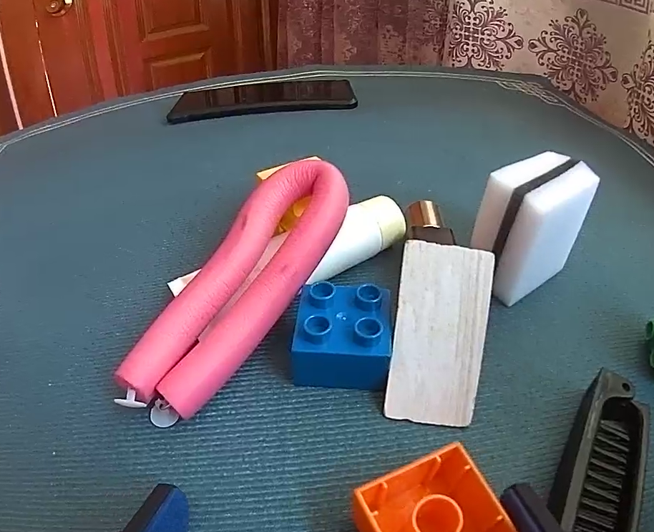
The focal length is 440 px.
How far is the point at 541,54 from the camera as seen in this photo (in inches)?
20.10

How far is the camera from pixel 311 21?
0.757 metres

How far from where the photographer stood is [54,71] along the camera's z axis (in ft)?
3.265

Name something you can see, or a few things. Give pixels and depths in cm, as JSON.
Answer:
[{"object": "black comb", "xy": [602, 473], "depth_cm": 10.2}, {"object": "upturned orange brick", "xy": [432, 523], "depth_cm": 9.2}]

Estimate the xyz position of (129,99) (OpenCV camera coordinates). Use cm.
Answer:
(-22.4, -20.4, 44.9)

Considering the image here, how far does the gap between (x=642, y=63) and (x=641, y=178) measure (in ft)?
0.549

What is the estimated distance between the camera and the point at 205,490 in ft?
0.376

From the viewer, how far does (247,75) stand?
0.468 meters

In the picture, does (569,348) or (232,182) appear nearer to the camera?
(569,348)

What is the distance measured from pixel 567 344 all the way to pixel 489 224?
0.190 ft

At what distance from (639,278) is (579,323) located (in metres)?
0.067

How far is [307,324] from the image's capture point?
0.137 metres

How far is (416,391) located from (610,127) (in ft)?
1.438

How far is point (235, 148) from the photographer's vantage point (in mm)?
302

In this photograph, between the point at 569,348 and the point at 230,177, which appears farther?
the point at 230,177

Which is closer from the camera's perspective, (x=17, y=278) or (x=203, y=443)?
(x=203, y=443)

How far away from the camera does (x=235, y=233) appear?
15.9 centimetres

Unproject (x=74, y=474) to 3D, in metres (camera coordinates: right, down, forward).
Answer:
(-0.086, 0.064, 0.117)
